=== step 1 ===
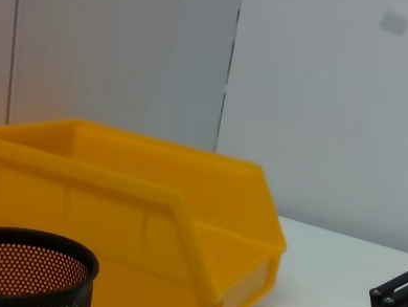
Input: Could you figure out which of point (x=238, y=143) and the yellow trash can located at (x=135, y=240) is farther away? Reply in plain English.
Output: That would be point (x=238, y=143).
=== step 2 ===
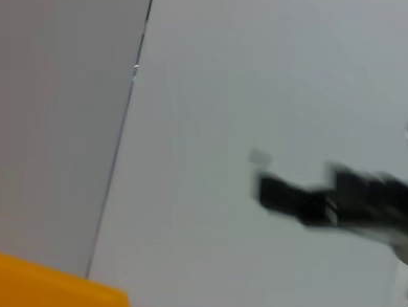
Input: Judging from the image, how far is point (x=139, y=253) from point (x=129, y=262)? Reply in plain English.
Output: Just about 2 cm.
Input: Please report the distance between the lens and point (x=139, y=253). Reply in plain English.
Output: Approximately 87 cm.
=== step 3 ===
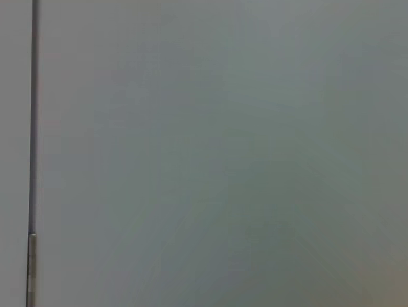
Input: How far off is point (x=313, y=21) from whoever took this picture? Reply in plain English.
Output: 48 cm, roughly.
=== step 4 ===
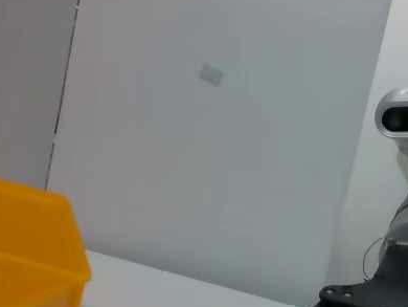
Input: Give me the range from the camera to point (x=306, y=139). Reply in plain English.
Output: Point (x=306, y=139) sits about 81 cm away.
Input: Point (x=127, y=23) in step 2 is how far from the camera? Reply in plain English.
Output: Point (x=127, y=23) in step 2 sits about 84 cm away.
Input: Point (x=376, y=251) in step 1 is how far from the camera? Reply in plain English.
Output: It's roughly 73 cm from the lens.
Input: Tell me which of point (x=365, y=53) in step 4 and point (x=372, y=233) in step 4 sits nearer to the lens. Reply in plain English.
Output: Point (x=365, y=53) in step 4 is closest.
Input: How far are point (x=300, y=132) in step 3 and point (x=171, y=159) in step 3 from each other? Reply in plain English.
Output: Roughly 11 cm in a straight line.
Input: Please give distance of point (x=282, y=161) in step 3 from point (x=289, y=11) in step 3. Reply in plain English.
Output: Around 11 cm, point to point.
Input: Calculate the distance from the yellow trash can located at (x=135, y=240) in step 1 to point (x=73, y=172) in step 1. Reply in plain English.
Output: Roughly 6 cm.
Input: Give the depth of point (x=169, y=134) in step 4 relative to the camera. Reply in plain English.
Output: Roughly 85 cm.
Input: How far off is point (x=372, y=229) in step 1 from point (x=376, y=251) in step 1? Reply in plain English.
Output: They're about 7 cm apart.
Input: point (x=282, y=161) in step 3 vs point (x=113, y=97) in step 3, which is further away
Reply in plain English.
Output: Point (x=282, y=161) in step 3 is deeper.
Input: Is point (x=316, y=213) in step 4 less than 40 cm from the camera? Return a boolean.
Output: false
